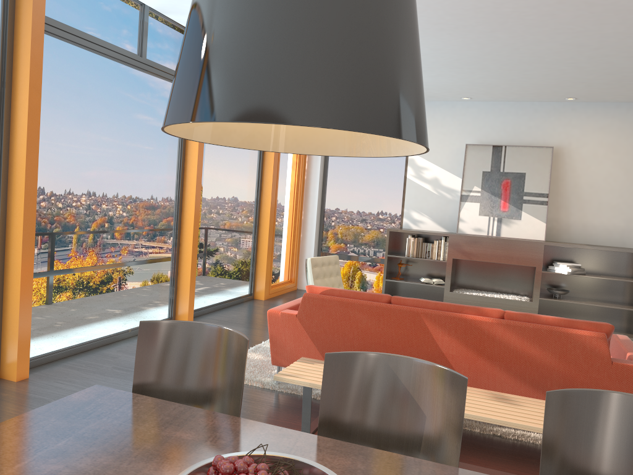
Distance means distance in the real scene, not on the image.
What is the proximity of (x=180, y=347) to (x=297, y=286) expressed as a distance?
23.2 ft

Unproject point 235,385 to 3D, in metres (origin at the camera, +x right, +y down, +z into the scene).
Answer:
(-0.30, 0.56, 2.02)

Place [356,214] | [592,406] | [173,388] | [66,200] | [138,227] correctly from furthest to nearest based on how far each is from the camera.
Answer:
[356,214], [138,227], [66,200], [173,388], [592,406]

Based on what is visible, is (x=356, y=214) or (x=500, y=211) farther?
(x=356, y=214)

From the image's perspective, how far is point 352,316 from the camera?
12.9 ft

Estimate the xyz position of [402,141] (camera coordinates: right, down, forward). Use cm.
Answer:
(20, -22, 131)

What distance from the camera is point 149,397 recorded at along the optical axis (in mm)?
2025

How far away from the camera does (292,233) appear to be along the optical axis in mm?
8937

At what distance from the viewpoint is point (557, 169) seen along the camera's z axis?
25.8 ft

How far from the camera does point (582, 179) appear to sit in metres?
7.75

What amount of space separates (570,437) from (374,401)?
62 cm

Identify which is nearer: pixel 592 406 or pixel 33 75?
pixel 592 406

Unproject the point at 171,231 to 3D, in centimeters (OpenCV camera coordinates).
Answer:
(-158, -1, 599)

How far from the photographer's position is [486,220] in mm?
7895

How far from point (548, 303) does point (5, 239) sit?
682 centimetres

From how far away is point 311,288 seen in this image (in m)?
4.10

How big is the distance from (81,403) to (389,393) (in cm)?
108

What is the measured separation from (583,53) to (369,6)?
17.6ft

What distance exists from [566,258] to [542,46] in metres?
3.46

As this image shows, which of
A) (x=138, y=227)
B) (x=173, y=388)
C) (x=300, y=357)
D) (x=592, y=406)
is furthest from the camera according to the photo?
(x=138, y=227)

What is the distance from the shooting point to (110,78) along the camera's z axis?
16.1 ft

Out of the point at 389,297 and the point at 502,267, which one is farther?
the point at 502,267

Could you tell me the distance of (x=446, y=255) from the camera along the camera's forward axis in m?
7.83
